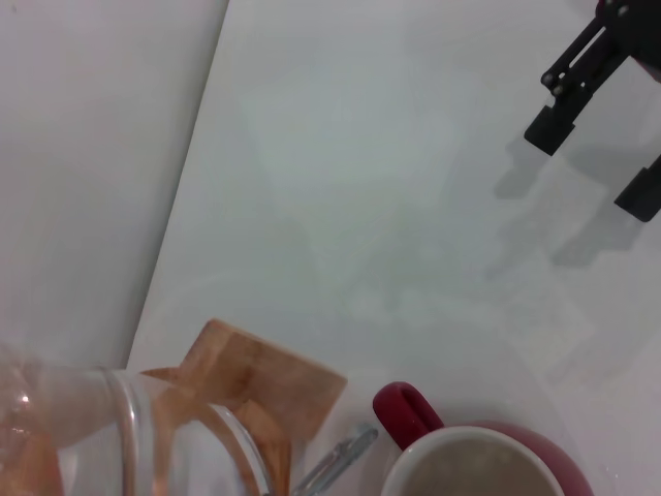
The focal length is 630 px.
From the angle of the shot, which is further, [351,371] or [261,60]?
[261,60]

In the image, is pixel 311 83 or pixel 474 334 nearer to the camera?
pixel 474 334

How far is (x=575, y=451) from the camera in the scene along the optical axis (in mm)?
291

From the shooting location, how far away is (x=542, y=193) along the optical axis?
331mm

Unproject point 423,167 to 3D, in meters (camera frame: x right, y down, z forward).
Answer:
(0.057, -0.047, 0.357)

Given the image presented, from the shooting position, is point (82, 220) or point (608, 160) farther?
point (82, 220)

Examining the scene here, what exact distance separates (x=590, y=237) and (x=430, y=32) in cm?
15.8

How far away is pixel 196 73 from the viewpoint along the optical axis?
0.497 meters

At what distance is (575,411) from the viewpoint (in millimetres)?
296

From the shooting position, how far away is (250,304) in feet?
1.237

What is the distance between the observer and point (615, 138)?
32.9 centimetres

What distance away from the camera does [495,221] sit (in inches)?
13.16

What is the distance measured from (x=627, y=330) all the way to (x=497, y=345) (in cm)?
6.0

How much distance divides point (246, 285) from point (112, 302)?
0.378 ft

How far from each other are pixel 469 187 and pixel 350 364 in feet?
0.379

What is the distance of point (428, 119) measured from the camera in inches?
14.41

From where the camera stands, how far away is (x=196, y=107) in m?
0.481

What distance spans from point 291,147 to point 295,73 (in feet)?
0.178

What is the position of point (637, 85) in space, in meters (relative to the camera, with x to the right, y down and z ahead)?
(0.166, -0.088, 0.336)

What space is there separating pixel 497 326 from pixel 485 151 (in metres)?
0.097

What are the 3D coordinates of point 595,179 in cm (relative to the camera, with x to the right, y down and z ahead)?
(13.9, -3.7, 32.6)
